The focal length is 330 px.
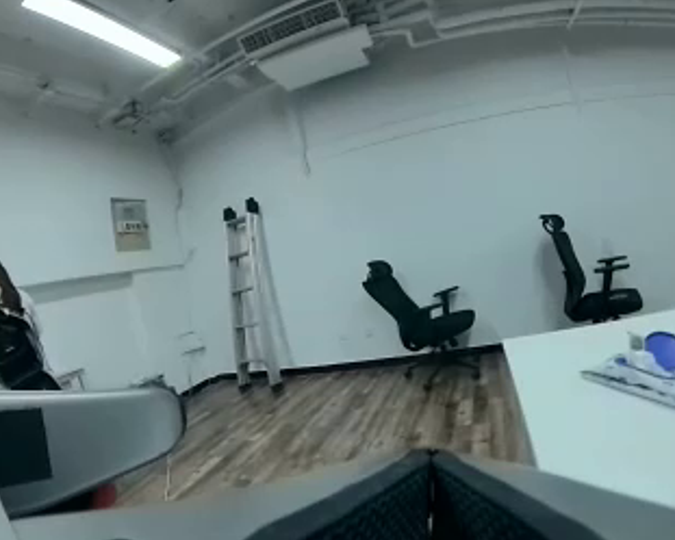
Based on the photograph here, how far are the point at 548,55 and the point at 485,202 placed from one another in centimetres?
148.3

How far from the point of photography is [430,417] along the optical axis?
180.9cm

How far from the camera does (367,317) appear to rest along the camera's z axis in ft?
9.800

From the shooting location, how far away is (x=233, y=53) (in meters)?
2.788

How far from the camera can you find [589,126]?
2.093m

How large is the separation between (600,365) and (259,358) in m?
3.215

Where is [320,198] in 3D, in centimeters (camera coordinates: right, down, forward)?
(-17.2, -66.6, 311.1)

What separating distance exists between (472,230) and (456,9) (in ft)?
6.123

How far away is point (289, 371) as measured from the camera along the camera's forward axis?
338.0 centimetres

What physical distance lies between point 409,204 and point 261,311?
66.33 inches

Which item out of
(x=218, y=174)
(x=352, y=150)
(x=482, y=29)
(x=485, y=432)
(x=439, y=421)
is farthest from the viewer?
(x=218, y=174)

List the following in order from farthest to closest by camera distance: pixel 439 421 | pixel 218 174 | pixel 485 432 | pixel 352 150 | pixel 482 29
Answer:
1. pixel 218 174
2. pixel 352 150
3. pixel 482 29
4. pixel 439 421
5. pixel 485 432

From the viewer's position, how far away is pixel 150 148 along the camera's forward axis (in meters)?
3.613

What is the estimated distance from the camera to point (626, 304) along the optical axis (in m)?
1.653

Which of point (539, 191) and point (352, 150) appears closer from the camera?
point (539, 191)

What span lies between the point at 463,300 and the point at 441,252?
1.488 feet

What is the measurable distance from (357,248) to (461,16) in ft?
6.782

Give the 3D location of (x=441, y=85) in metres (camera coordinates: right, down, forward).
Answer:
(0.832, -1.647, 2.600)

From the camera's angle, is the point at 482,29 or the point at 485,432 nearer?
the point at 485,432

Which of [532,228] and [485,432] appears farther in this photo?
[532,228]

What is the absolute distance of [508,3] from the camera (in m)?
2.017

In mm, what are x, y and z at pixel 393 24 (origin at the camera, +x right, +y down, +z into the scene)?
(326, -1893, 2216)

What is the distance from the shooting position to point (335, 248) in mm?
3077
